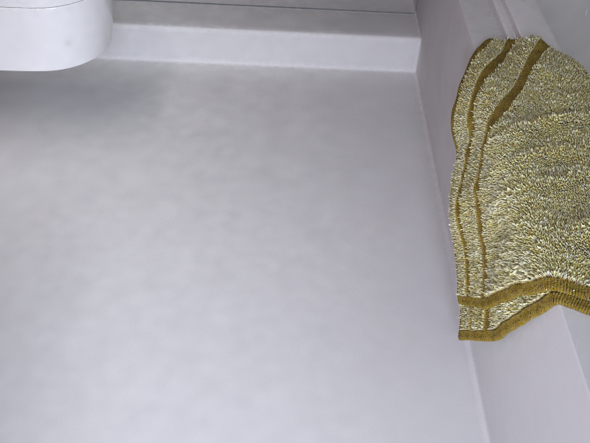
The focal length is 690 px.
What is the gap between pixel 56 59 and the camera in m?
1.78

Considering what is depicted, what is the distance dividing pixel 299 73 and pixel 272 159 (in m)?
0.46

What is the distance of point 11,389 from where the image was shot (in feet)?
4.59

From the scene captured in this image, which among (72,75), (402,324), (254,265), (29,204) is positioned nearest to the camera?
(402,324)

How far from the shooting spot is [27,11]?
1.68 m

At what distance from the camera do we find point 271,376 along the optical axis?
1434 mm

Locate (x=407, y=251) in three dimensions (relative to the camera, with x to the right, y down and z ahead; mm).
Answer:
(281, 74, 1699)

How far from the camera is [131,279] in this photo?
63.5 inches

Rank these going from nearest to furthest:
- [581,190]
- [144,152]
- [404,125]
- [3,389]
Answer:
[581,190] < [3,389] < [144,152] < [404,125]

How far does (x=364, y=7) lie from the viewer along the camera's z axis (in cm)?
231

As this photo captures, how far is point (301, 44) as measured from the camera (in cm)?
224

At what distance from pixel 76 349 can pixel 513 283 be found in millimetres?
905

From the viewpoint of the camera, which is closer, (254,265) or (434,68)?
(254,265)

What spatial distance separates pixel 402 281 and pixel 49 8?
1.08 meters

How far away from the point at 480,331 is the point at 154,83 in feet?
4.49

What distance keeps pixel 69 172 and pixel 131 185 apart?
182 mm

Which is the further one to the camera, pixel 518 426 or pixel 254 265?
pixel 254 265

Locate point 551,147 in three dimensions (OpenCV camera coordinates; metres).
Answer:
(0.45, -0.13, 1.19)

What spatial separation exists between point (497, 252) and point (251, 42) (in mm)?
1317

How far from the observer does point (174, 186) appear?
1.85 metres

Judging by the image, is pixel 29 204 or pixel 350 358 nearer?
pixel 350 358

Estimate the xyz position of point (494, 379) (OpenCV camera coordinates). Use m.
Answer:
(0.38, 0.30, 1.32)

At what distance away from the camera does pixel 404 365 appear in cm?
146
